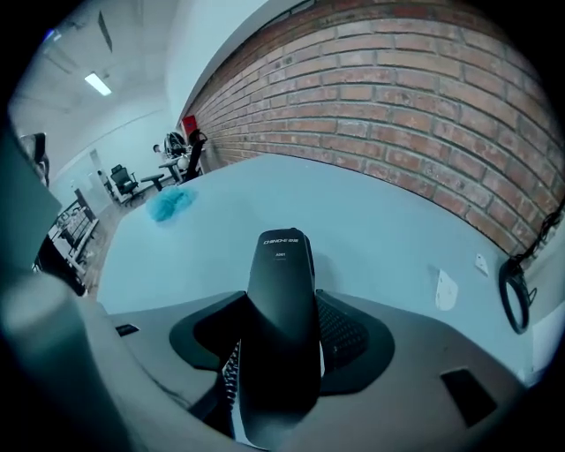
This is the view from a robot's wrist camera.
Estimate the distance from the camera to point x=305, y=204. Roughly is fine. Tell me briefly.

292 mm.

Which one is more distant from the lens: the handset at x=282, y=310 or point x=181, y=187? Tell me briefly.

The more distant is point x=181, y=187.

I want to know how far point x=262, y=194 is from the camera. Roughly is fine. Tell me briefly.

It's roughly 340 mm from the lens.

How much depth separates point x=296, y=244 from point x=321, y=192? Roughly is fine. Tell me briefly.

Depth difference is 216 mm.

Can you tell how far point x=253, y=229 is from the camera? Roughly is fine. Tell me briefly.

About 242 mm from the camera.

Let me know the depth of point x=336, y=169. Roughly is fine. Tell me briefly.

Around 454 mm.

